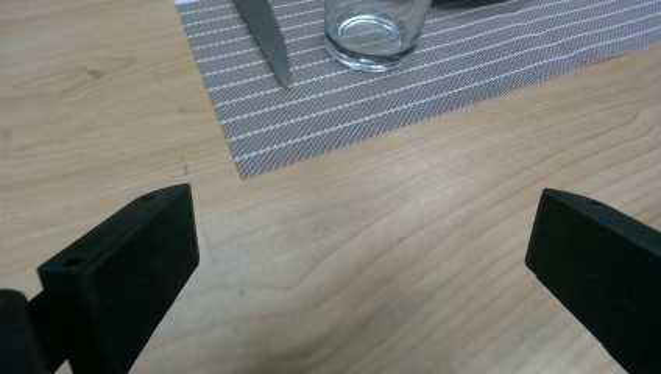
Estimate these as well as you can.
Which sits closer to the camera, the spot at [543, 354] or the grey striped placemat near [406, 86], in this frame? Answer: The spot at [543, 354]
Work out how far the spot at [309, 117] is from the camera's viewpoint. Roughly is fine. Answer: Approx. 18 centimeters
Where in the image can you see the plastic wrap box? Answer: No plastic wrap box in this image
